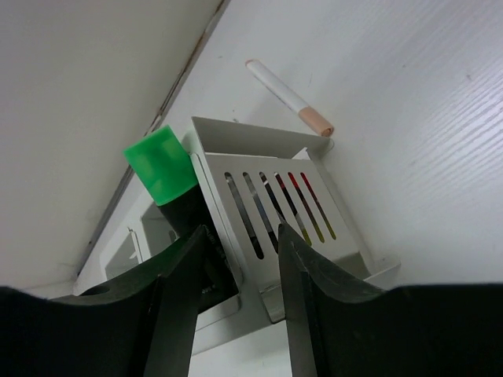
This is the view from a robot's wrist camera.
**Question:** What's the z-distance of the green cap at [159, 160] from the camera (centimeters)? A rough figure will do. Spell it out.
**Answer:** Fifteen centimetres

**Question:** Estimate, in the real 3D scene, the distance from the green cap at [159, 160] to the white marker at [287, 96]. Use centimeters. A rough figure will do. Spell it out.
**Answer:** Seventeen centimetres

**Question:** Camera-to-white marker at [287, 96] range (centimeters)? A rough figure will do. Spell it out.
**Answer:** Twenty-eight centimetres

